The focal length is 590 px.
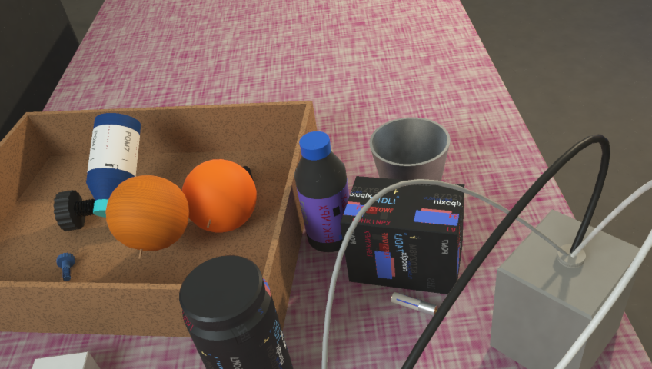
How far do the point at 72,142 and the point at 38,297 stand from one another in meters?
0.319

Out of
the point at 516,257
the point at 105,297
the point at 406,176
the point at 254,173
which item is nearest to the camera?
the point at 516,257

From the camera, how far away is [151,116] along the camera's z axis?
78.3cm

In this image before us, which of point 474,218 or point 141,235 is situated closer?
point 141,235

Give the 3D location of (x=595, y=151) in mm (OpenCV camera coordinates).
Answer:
(792, -98, 1743)

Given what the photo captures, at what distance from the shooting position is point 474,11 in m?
2.504

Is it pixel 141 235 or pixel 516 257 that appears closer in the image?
pixel 516 257

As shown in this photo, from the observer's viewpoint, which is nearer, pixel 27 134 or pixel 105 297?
pixel 105 297

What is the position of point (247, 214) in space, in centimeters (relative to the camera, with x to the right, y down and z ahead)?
(-8.7, 3.3, 66.2)

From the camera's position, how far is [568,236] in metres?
0.482

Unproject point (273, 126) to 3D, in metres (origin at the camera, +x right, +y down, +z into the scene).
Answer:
(-0.068, -0.075, 0.770)

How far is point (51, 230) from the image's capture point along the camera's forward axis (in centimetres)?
73.1

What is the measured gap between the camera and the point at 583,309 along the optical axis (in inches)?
16.87

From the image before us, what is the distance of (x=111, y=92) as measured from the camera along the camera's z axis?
3.206ft

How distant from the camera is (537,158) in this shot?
2.365ft

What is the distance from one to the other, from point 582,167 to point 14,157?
1.465 m

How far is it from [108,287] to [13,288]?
0.326 ft

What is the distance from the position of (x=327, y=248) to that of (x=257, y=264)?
0.077 metres

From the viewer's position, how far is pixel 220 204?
636 mm

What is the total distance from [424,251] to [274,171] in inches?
10.79

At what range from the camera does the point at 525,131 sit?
2.503 feet

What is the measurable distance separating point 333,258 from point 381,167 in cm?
11.2

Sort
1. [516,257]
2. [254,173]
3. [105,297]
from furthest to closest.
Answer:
[254,173], [105,297], [516,257]
